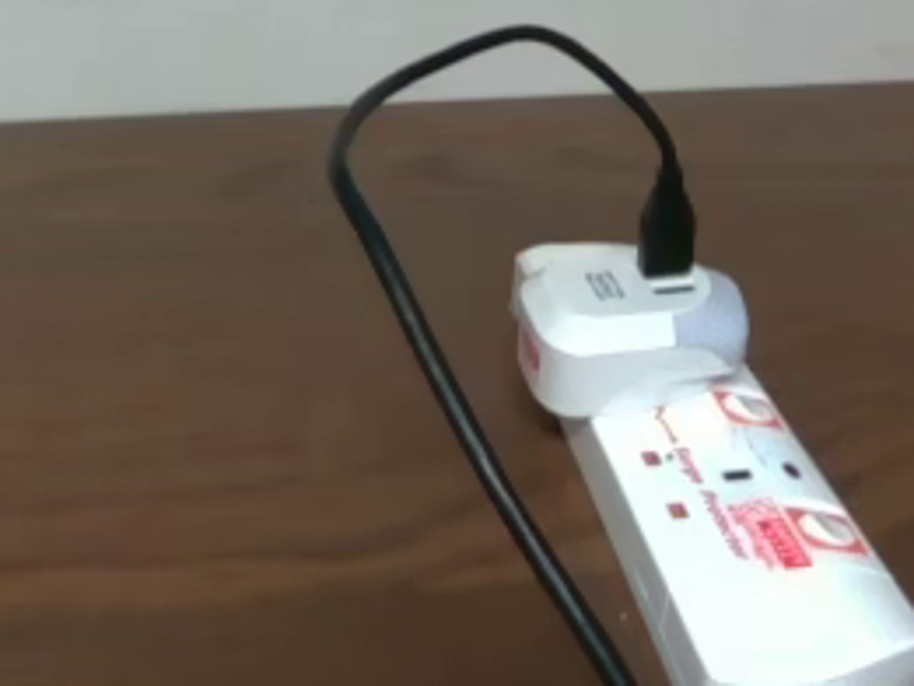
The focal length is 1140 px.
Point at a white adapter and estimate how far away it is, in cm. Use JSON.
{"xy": [782, 621], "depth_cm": 28.3}
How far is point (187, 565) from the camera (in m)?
0.326
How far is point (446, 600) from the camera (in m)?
0.315
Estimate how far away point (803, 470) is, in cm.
32.7
